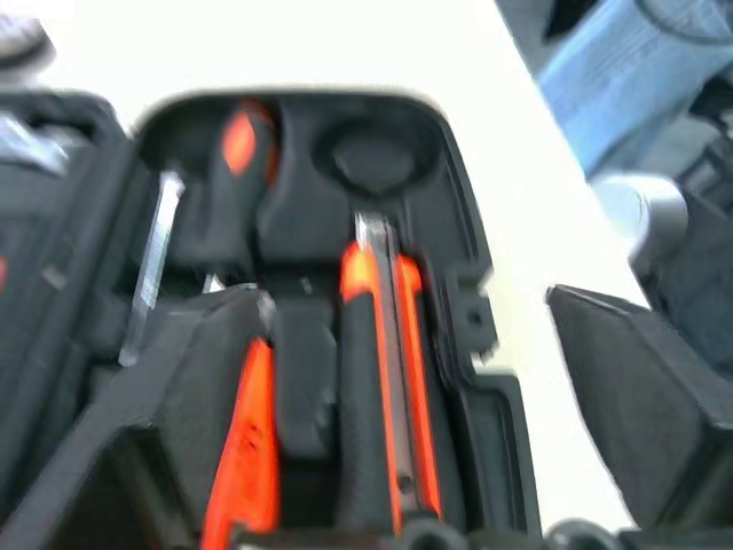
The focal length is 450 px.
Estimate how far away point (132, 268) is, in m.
0.166
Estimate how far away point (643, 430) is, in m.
0.069
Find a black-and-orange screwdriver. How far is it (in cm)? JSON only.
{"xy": [391, 486], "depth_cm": 11.2}
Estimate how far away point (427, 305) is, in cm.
15.6
